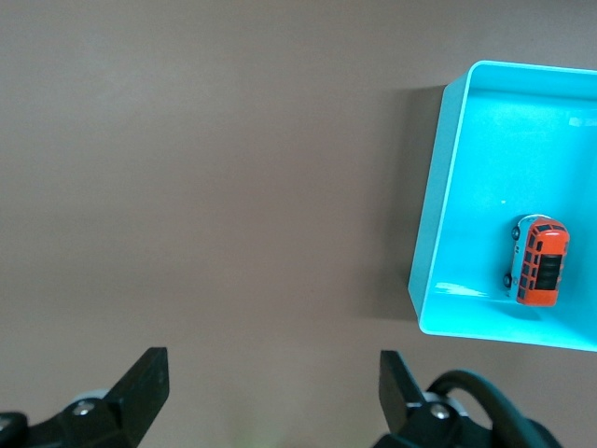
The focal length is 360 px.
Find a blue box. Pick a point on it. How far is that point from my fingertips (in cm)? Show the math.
Where the fingertips would meet: pixel (276, 357), depth ≈ 16.4 cm
Blue box: pixel (515, 148), depth ≈ 48.9 cm
Forward = object depth − fingertip depth = 48.9 − 16.4 = 32.5 cm
Right of the fingertips ≈ 30.4 cm
Down from the fingertips ≈ -16.5 cm
Straight-line distance = √(forward² + right² + down²) = √(32.5² + 30.4² + (-16.5)²) = 47.5 cm
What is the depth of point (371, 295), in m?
0.549
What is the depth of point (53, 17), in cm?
46.9
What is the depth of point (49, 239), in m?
0.546
